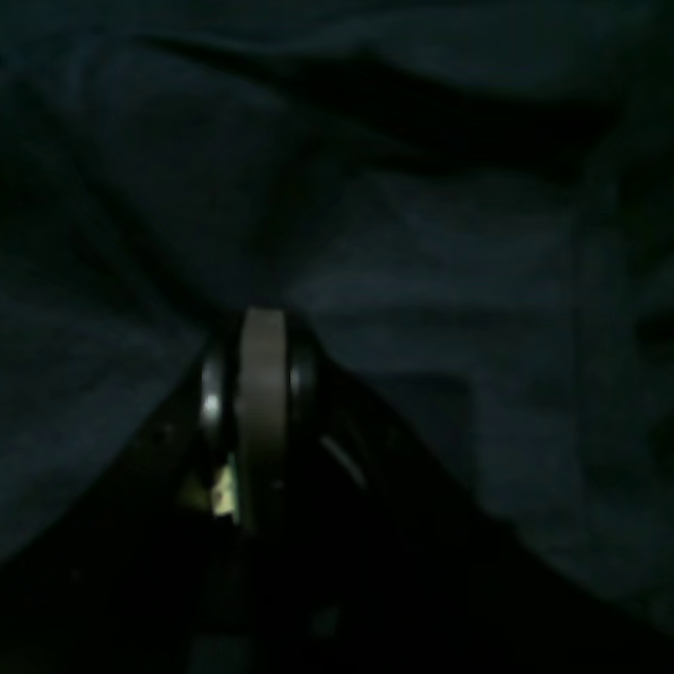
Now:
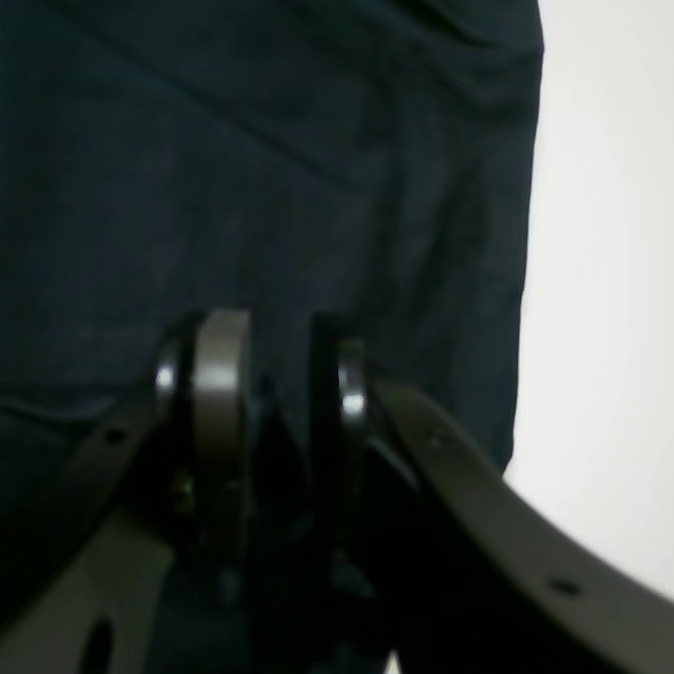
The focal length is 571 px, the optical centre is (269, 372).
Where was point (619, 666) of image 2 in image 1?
on the gripper
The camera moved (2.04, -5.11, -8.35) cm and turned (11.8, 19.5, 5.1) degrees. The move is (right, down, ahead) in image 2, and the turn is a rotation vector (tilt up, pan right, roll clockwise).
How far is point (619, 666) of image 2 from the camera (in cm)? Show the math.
Match in image 1: it moves with the camera, so can't triangulate
Depth ≈ 4.5 cm
